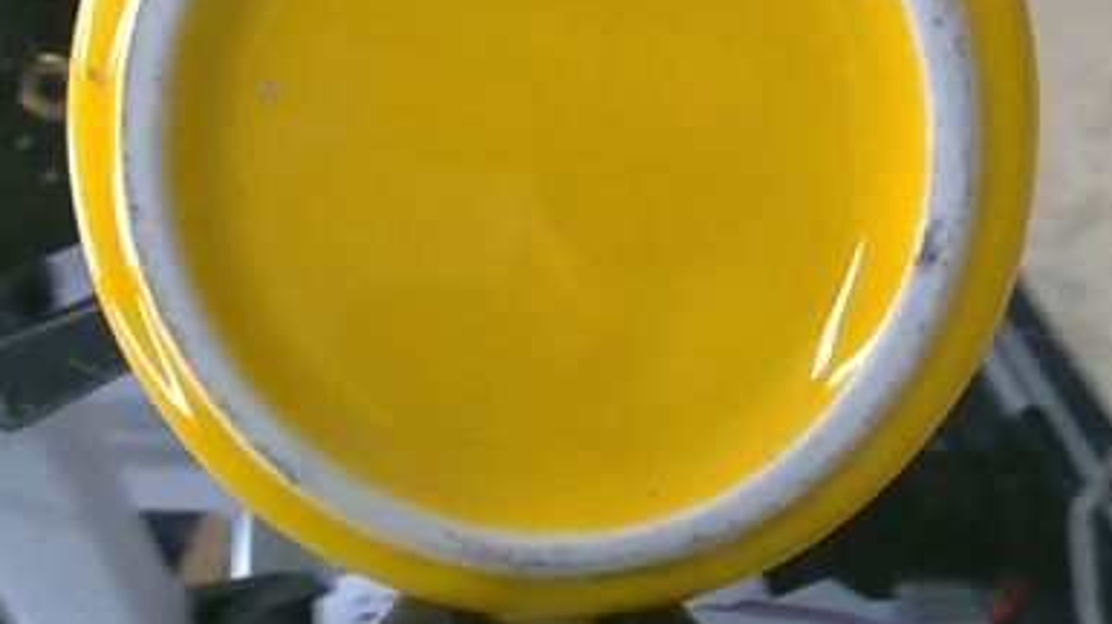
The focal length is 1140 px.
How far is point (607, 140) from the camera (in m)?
0.107
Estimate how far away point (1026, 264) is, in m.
0.552
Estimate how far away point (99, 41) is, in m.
0.102
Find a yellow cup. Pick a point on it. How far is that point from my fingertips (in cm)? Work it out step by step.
Where the fingertips would meet: pixel (541, 540), depth ≈ 15.0 cm
Yellow cup: pixel (553, 99), depth ≈ 10.7 cm
Ahead = object depth - fingertip depth = 10.7 - 15.0 = -4.3 cm
Right of the fingertips ≈ 0.1 cm
Down from the fingertips ≈ -4.6 cm
Distance = √(ahead² + right² + down²) = √((-4.3)² + 0.1² + (-4.6)²) = 6.3 cm
